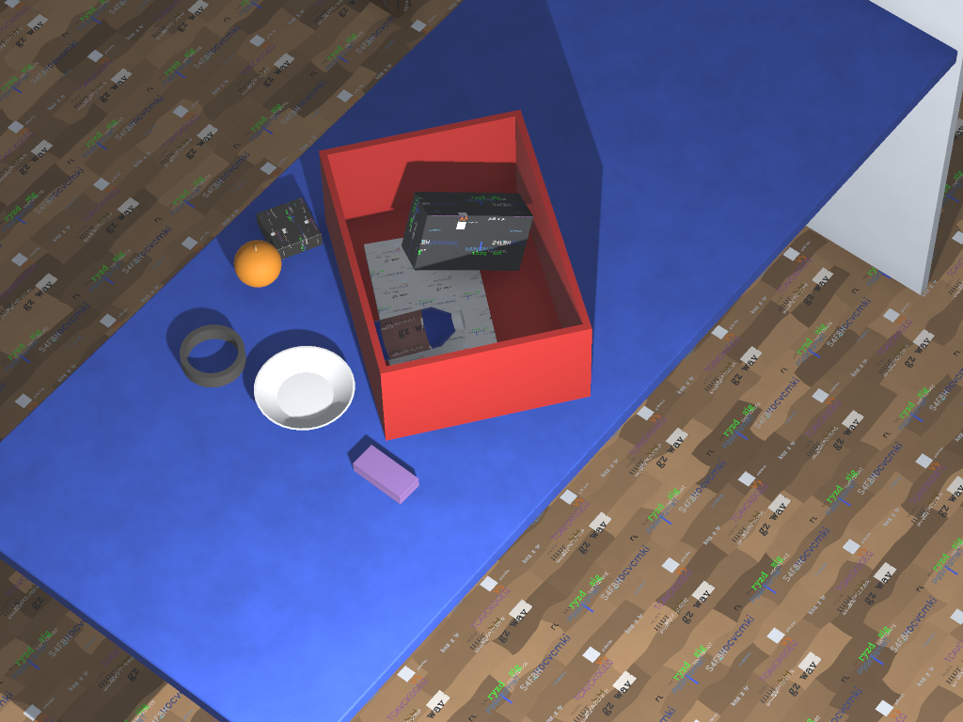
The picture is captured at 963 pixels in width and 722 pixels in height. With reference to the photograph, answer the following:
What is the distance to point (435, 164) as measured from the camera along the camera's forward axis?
4.469m

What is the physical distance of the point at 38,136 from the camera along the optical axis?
214.58 inches

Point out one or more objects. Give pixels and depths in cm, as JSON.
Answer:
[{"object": "box", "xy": [466, 231], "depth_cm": 437.6}, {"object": "plate", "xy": [304, 387], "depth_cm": 436.1}]

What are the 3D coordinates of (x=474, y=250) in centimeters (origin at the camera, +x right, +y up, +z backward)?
(-1.0, 16.0, -440.0)

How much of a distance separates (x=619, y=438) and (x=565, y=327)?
727 mm

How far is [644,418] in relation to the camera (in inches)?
200.48

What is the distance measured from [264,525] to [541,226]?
0.597m

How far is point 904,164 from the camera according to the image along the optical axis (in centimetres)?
499.3

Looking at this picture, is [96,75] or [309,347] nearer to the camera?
[309,347]

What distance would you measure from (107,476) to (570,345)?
0.678 metres

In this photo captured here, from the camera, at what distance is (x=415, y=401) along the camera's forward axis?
4.250 m

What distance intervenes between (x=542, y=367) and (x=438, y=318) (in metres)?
0.174

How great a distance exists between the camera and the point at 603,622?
15.996 feet

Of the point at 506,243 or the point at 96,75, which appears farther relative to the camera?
the point at 96,75

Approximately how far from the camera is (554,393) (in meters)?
4.320

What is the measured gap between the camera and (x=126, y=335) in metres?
4.423

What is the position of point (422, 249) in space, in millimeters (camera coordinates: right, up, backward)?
(-84, 160, -4369)

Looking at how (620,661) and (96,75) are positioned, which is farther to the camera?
(96,75)
